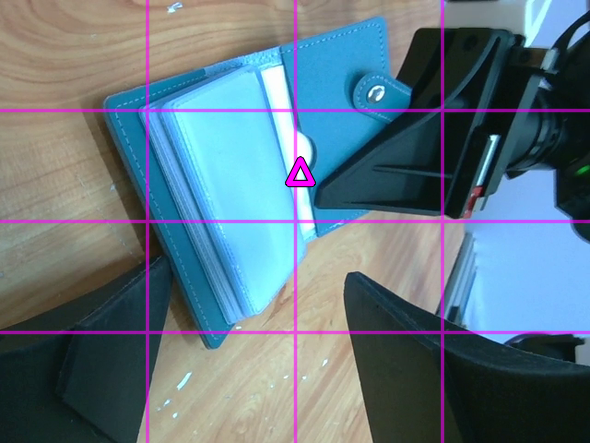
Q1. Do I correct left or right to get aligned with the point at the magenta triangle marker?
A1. Right.

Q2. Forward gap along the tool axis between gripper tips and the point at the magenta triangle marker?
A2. 7.4 cm.

